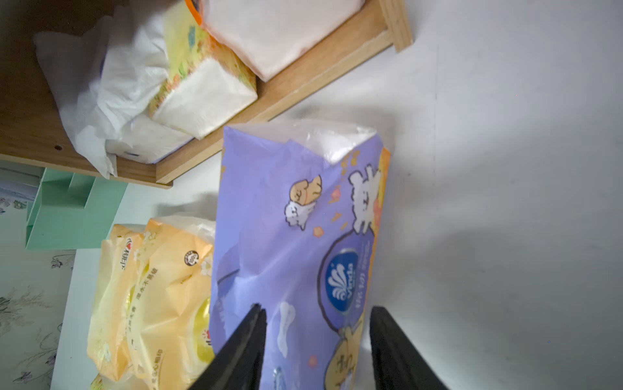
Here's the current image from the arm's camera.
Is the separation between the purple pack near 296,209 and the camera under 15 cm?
Yes
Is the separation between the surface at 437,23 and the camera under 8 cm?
No
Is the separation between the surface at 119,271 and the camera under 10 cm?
No
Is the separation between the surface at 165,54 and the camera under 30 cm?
Yes
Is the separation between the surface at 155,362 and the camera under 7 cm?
No
